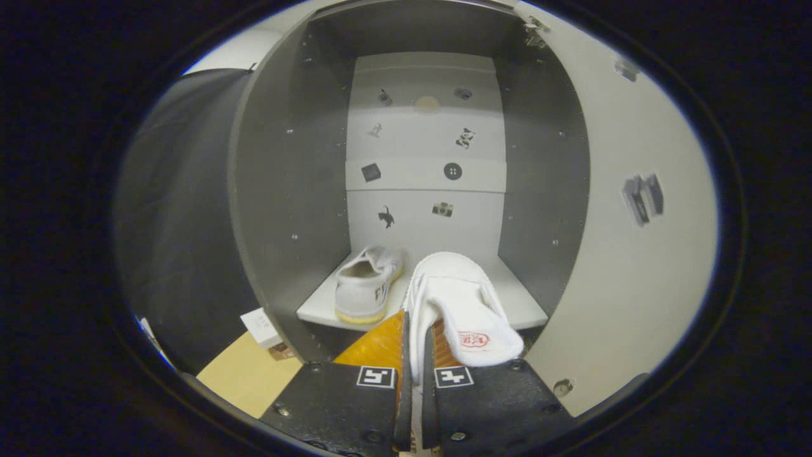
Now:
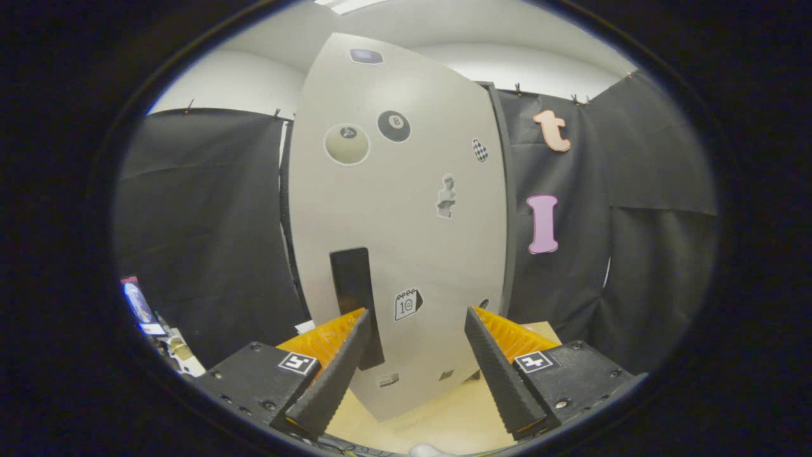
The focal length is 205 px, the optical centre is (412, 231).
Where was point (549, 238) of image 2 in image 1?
hidden
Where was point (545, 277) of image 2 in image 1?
hidden
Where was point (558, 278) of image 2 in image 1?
hidden
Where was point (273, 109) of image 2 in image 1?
[250, 64]
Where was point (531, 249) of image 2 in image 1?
hidden
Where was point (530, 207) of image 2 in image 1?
hidden
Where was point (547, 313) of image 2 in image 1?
hidden
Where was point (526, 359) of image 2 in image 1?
on the gripper
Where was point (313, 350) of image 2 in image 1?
on the gripper
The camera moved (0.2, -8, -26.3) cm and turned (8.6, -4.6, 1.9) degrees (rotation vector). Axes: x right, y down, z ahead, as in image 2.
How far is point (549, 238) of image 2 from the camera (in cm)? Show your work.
Same point in image 1: hidden, so can't triangulate
Depth by eye ≈ 80.4 cm
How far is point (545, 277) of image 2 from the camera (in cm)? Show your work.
Same point in image 1: hidden, so can't triangulate
Depth by eye ≈ 83.0 cm
